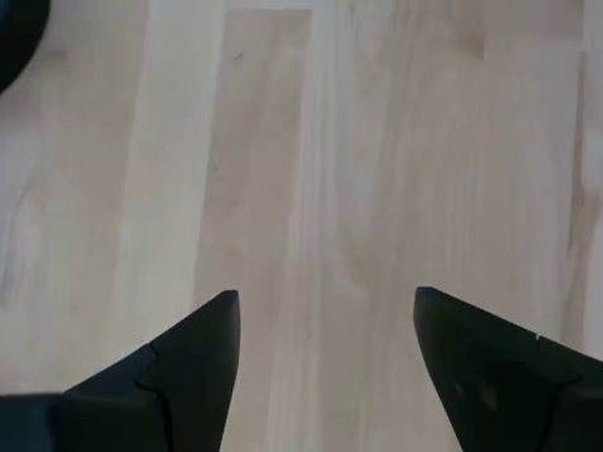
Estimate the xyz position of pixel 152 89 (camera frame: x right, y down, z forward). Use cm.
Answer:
(-8.5, -7.7, 22.8)

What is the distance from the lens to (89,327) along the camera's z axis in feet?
0.720

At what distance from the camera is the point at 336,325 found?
0.686 ft

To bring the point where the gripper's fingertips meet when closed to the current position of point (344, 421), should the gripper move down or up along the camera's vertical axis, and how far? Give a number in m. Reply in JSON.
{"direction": "down", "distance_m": 0.078}

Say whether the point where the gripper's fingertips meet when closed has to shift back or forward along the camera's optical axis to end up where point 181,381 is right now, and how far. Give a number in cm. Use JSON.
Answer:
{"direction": "back", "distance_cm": 4.6}

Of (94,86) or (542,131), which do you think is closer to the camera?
(542,131)

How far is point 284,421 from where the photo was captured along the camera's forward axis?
0.207m

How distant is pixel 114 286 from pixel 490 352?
201mm

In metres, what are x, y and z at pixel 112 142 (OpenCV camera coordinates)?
(-0.108, -0.048, 0.228)

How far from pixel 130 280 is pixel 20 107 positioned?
0.125 m

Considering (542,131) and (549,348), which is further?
(542,131)

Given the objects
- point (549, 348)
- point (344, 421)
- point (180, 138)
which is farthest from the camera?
point (180, 138)

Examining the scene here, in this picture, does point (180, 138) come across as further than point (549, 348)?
Yes

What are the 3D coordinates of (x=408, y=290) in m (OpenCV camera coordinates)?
(0.054, 0.033, 0.208)

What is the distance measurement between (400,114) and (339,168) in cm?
4.2

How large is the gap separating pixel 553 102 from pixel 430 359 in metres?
0.176

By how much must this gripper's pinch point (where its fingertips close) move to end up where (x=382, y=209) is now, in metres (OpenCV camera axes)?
(0.035, -0.029, 0.103)

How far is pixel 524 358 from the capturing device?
2.63 inches

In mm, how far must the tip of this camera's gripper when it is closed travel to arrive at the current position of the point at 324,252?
103

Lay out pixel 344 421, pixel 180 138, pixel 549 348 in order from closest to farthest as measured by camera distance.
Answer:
pixel 549 348 < pixel 344 421 < pixel 180 138

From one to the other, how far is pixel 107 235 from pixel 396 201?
15.9 centimetres

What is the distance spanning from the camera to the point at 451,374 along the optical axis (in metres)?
0.087

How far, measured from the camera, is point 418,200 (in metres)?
0.211

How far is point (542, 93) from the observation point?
0.211 metres

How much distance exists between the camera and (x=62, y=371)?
219mm

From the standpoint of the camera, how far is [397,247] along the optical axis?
0.689 ft
